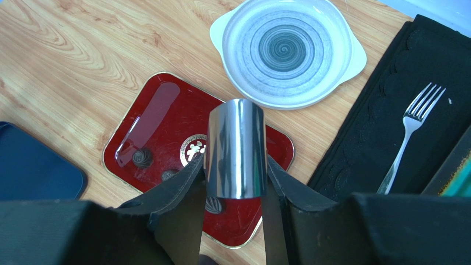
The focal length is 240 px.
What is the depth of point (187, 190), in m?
0.089
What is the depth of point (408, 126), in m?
0.318
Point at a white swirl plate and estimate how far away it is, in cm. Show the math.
Position in the image: (287, 43)
Opposite edges: (232, 82), (341, 14)
Span in pixels = √((341 - 232)² + (82 - 14)²) = 128 px
True span ≈ 18.7 cm
Distance from the camera = focal length · true span / span in pixels = 240 · 18.7 / 128 = 35.1 cm
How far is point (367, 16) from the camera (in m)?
0.362
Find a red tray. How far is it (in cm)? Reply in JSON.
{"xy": [162, 126], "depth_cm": 35.4}
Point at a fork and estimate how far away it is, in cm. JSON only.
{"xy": [419, 109], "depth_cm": 32.1}
